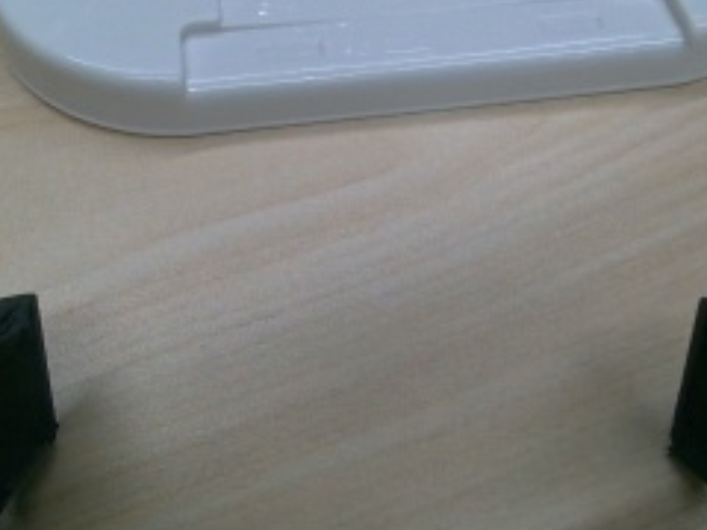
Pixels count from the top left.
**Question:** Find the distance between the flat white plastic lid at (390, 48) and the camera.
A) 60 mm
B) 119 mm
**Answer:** B

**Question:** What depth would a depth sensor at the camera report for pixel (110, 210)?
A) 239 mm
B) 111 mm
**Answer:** B

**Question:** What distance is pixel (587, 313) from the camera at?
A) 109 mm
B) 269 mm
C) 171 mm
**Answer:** A

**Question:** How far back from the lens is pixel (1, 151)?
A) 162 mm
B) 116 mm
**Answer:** B

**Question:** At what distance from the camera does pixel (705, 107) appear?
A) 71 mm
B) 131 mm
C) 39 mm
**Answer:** B

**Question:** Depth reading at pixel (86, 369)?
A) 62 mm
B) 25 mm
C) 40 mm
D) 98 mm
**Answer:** D

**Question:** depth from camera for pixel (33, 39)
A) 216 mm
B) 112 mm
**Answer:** B

